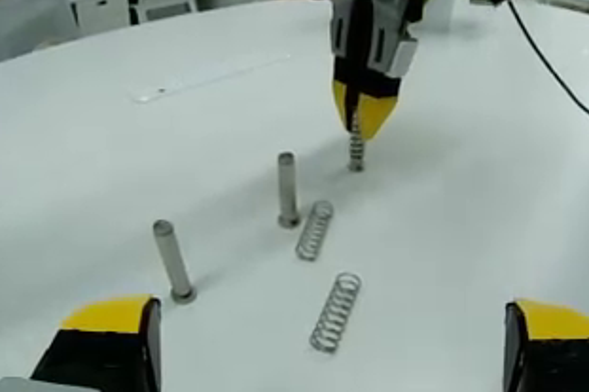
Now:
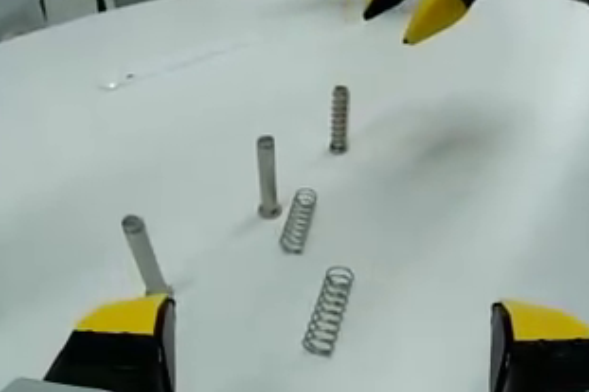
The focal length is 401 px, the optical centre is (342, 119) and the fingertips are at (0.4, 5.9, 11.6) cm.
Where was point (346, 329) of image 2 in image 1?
[351, 330]
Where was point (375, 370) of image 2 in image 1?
[377, 369]
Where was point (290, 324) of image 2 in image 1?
[299, 325]
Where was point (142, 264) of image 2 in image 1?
[170, 264]
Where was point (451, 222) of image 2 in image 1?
[461, 236]
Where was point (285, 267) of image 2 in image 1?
[299, 273]
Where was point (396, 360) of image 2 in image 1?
[397, 361]
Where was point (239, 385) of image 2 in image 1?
[250, 378]
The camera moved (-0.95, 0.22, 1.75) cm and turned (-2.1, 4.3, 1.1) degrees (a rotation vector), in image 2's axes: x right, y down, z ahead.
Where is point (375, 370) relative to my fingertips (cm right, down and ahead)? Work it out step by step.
Match in image 1: (377, 369)
Lens distortion: significant, but it mostly cancels in the depth
Corrected for the turn = (377, 369) rotated by (2.1, -4.3, -1.1) degrees = (351, 348)
Disparity in x = 351 - 375 = -24 px
Pixels from centre = 351 - 342 = 9 px
Depth = (focal length * move right - pixels from centre * move ahead) / disparity = (401 * (-0.95) - 9 * 1.75) / (-24) = (-380.95 - 15.75) / (-24) = -396.7 / (-24) = 16.5 cm
Right of the camera ~ 1.6 cm
Down from the camera ~ 12.0 cm
From the fingertips = (right, down, depth) - fingertips = (1.6, 12.0, 16.5) - (0.4, 5.9, 11.6) = (1.2, 6.1, 4.9) cm
Is that point where the fingertips would close? no
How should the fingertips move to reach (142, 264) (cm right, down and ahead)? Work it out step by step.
Match in image 1: (170, 264)
Lens distortion: too large to triangulate
Estimated depth ~ 17.5 cm
Right of the camera ~ -10.0 cm
Down from the camera ~ 7.3 cm
From the fingertips = (right, down, depth) - fingertips = (-10.0, 7.3, 17.5) - (0.4, 5.9, 11.6) = (-10.4, 1.4, 5.9) cm
Is that point where the fingertips would close? no
